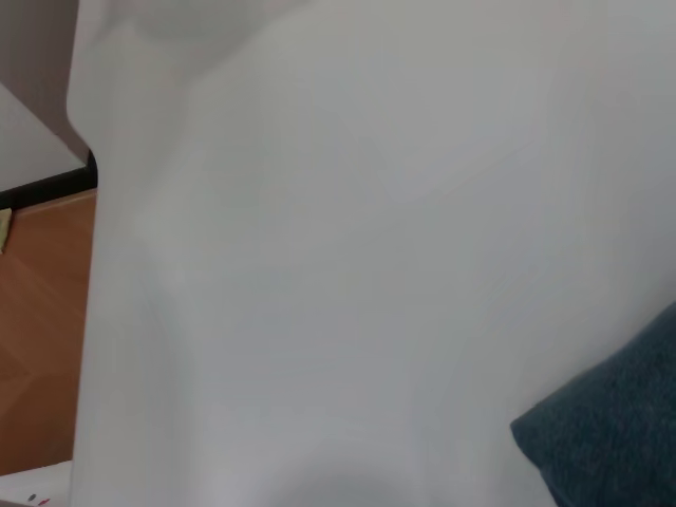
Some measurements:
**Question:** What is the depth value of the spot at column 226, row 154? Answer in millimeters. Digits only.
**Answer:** 307

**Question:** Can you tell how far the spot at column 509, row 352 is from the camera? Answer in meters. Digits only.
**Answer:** 0.231

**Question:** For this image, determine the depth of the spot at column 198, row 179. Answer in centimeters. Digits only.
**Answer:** 30.5

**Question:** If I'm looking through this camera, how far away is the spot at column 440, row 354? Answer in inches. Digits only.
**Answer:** 9.3

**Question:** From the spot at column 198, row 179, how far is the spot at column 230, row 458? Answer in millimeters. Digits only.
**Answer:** 133

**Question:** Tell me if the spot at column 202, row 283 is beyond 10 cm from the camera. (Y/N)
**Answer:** Y

